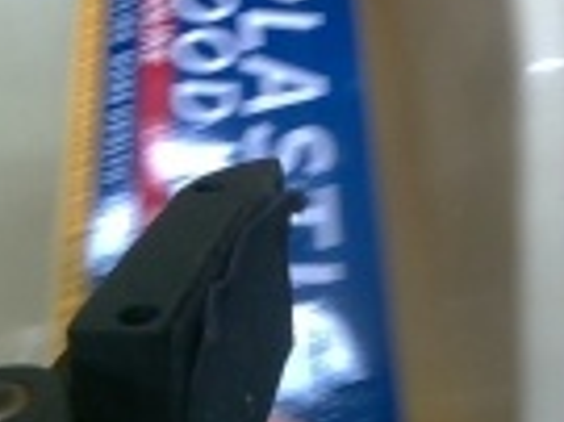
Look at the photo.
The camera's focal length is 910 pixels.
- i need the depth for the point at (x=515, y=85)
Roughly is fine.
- In this image, the depth of the point at (x=515, y=85) is roughly 14 cm.
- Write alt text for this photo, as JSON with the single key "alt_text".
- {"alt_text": "Blurry close-up of a black gripper finger in front of a glossy blue box printed with white letters"}
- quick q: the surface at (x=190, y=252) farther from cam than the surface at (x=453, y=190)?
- no
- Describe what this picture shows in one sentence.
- A black gripper finger is in front of a shiny blue box with large white lettering, a red stripe and a yellow edge.
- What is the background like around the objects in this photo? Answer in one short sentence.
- The background is blurry, with plain off-white and tan-brown areas on either side of the box.
